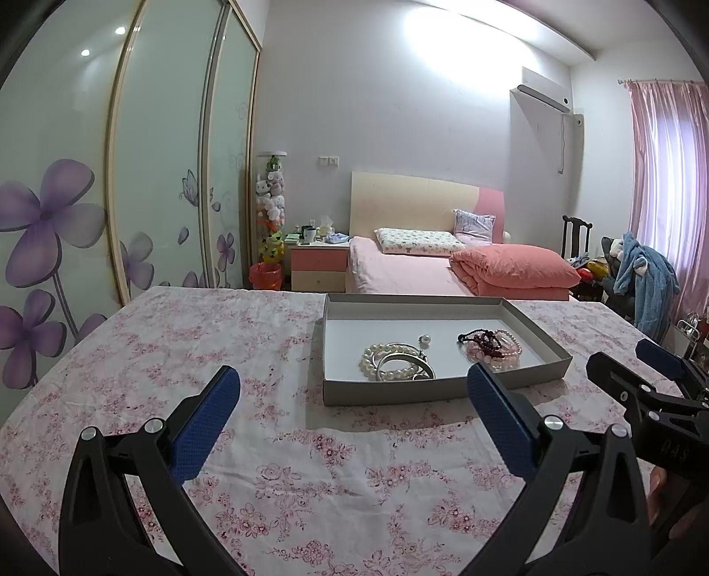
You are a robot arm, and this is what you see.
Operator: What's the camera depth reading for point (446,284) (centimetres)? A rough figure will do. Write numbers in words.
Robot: one hundred forty-seven centimetres
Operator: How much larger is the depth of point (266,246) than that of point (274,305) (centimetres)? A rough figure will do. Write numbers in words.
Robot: one hundred sixty-six centimetres
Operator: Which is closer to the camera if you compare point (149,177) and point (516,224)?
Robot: point (149,177)
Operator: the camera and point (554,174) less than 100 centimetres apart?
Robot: no
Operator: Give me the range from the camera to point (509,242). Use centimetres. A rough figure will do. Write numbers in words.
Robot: two hundred thirty-seven centimetres
